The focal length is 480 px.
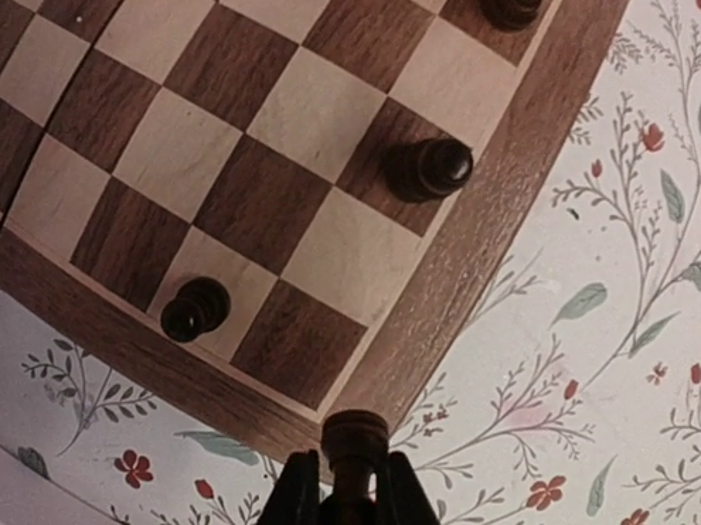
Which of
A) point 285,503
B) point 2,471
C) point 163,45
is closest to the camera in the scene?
point 285,503

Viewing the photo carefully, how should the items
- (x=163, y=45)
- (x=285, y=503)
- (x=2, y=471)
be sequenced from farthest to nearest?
1. (x=2, y=471)
2. (x=163, y=45)
3. (x=285, y=503)

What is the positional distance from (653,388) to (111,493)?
232 mm

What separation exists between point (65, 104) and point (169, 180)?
4.4cm

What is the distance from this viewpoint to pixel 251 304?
13.7 cm

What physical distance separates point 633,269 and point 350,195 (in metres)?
0.120

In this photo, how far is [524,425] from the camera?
0.572 ft

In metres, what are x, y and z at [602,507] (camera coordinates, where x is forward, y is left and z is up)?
(0.183, -0.115, -0.114)

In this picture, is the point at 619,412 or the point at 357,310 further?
the point at 619,412

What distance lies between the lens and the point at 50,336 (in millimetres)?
160

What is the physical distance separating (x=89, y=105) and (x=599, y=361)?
20.5 centimetres

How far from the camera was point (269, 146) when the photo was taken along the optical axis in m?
0.133

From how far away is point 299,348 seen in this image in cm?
14.0

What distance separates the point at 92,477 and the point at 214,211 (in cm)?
12.8

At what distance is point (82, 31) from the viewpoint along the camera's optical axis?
0.407 feet

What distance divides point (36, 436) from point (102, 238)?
0.339ft

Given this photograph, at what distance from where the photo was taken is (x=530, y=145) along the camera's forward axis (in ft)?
0.452

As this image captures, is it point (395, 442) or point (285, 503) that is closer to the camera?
point (285, 503)

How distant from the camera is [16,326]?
15.8 centimetres

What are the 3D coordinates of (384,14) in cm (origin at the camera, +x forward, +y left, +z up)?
(13.0, -1.0, 7.3)

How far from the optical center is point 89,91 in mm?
127

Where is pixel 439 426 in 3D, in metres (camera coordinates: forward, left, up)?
(0.172, -0.033, -0.062)
